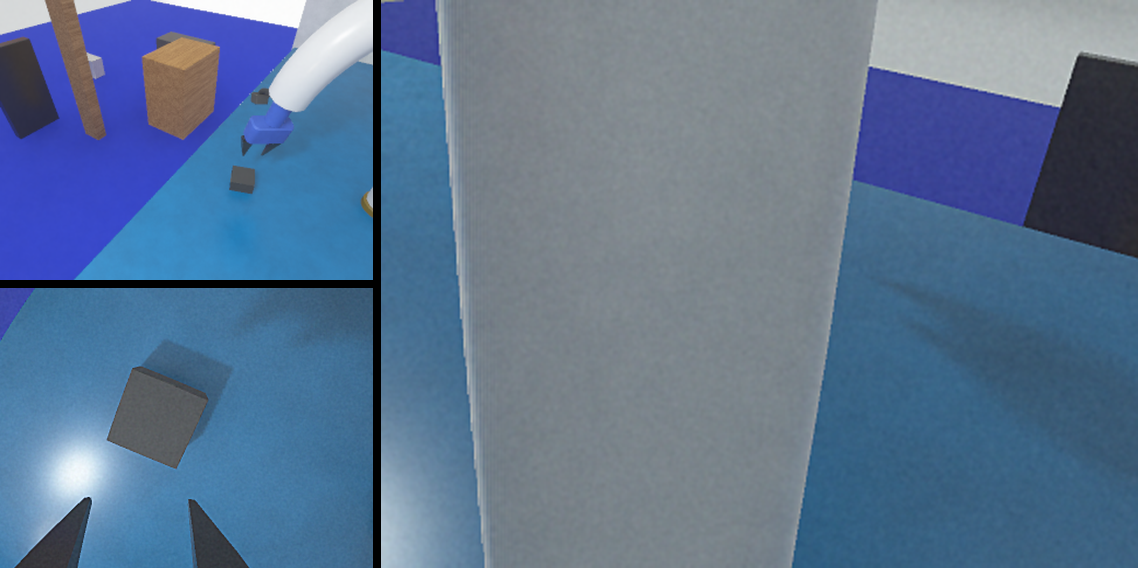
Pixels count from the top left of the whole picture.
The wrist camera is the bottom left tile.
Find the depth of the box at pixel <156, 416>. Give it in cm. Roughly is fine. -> 20 centimeters
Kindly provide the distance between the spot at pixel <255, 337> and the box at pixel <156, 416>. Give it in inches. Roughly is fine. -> 4 inches
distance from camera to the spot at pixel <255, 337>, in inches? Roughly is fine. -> 9 inches
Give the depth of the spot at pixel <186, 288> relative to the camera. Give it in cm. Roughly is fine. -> 21 centimeters
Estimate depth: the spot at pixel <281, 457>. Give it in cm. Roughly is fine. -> 25 centimeters
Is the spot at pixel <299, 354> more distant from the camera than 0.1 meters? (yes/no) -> yes
